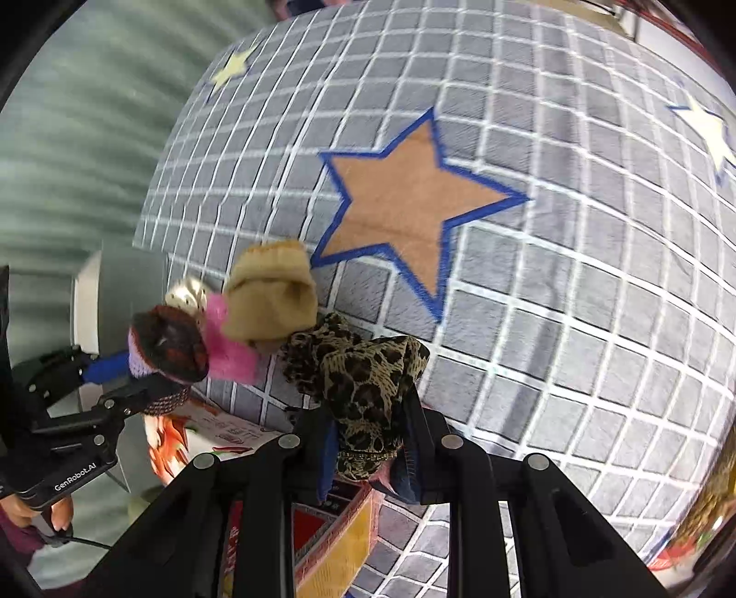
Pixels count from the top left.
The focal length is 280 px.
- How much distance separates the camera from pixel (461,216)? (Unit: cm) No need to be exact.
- 16 centimeters
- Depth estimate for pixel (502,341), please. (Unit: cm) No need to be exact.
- 15 centimeters
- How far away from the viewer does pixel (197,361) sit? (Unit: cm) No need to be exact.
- 14 centimeters
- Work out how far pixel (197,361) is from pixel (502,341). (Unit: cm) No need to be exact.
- 18 centimeters
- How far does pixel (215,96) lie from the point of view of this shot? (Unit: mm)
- 263 millimeters
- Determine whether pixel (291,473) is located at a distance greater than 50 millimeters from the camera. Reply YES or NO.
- YES
